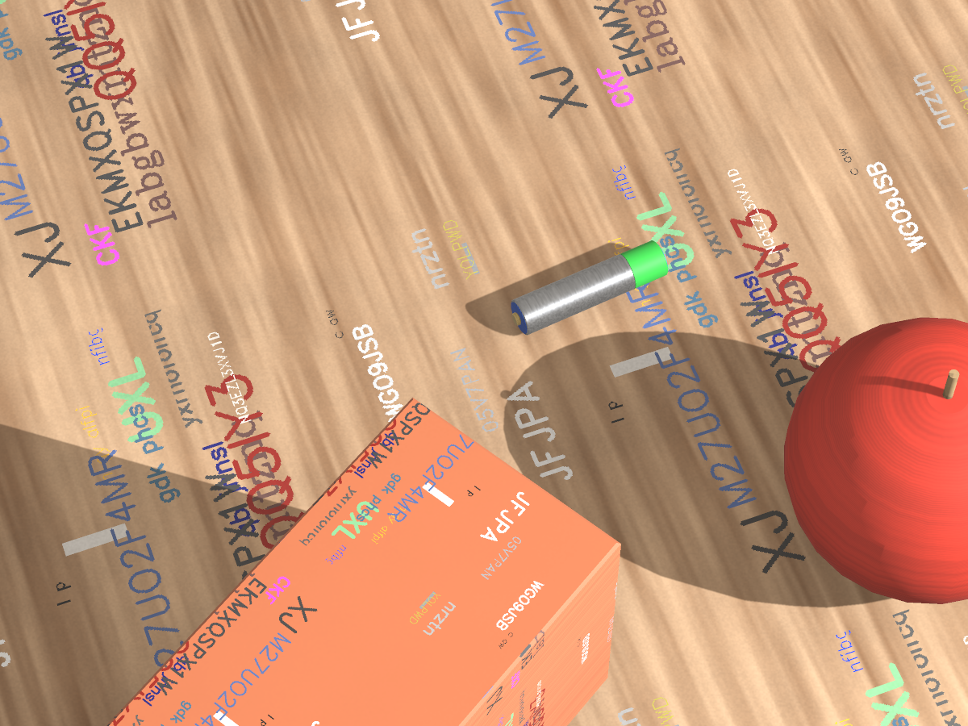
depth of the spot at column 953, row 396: 66.6 cm
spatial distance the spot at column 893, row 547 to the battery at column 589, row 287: 12.6 cm
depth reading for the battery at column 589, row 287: 74.9 cm
